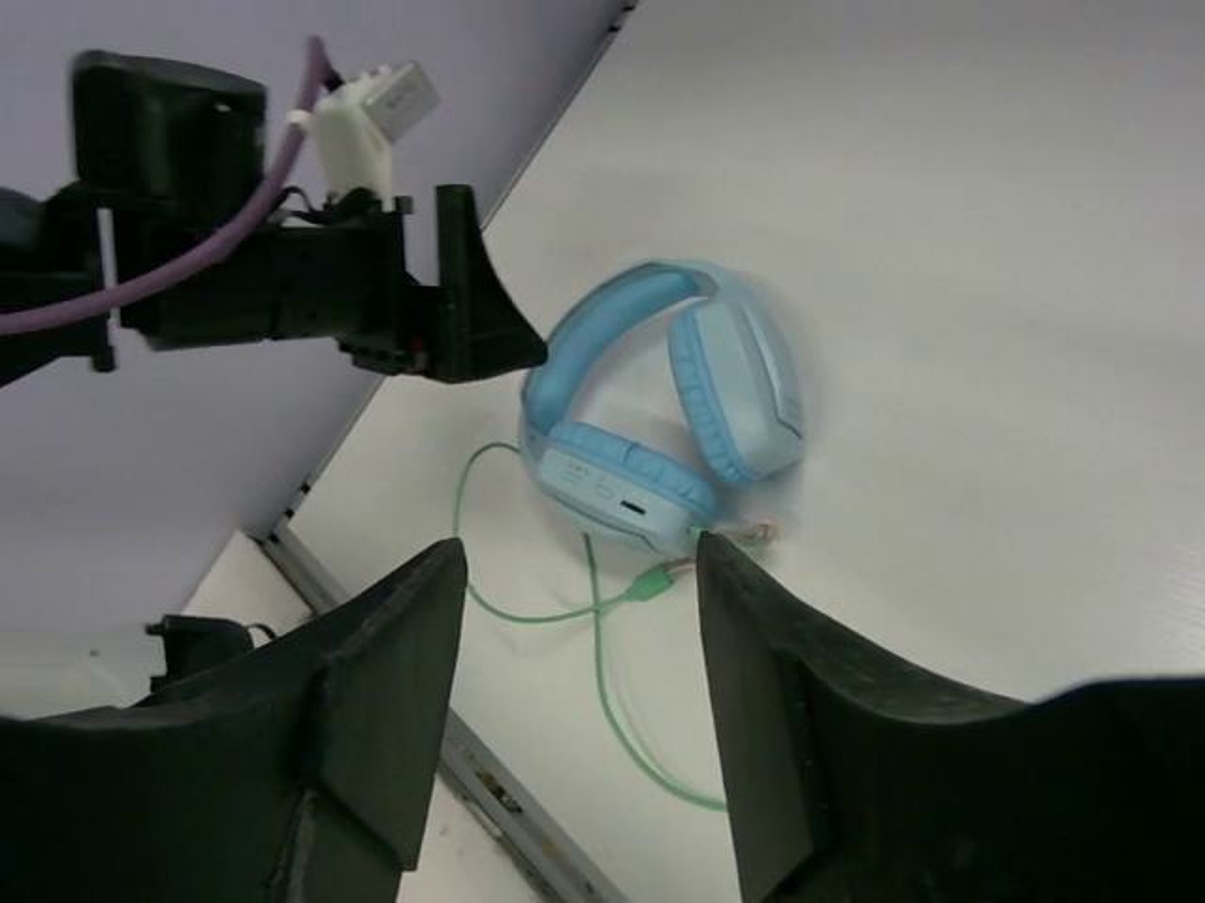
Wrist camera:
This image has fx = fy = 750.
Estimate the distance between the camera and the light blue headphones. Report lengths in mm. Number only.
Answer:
390
